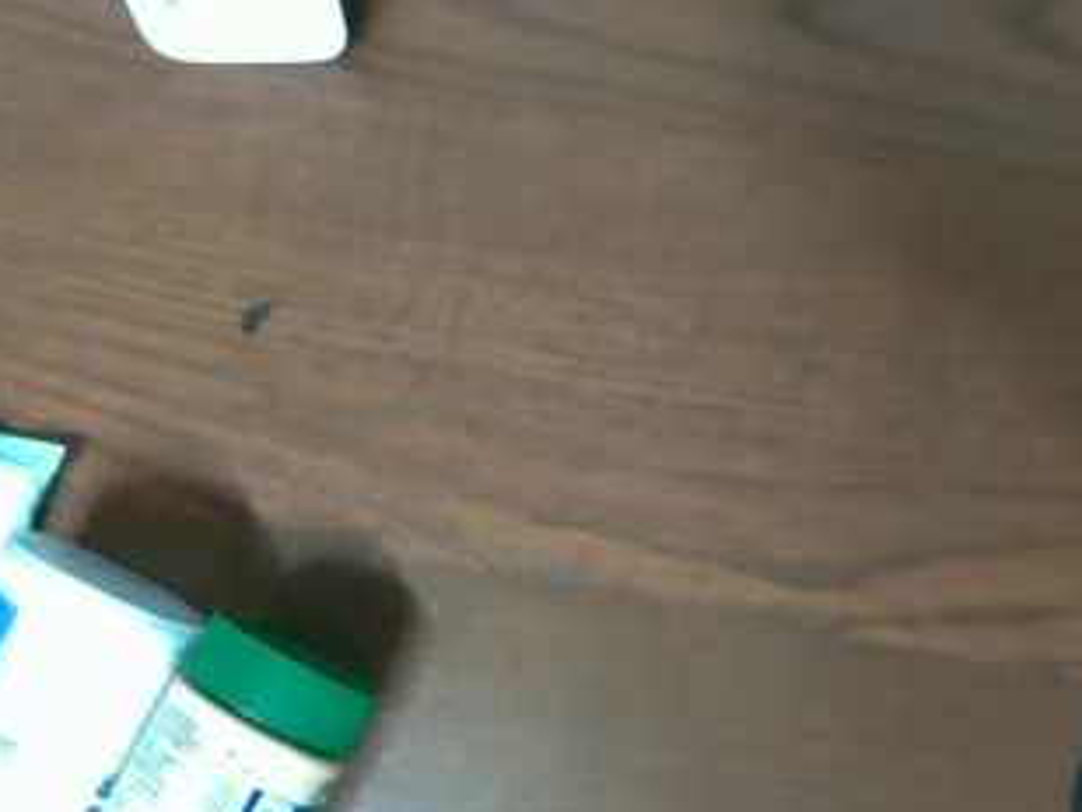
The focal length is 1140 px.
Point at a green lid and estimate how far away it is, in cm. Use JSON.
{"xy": [271, 680], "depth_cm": 37.6}
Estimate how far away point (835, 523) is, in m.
0.431
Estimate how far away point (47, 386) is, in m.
0.473
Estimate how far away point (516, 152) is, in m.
0.479
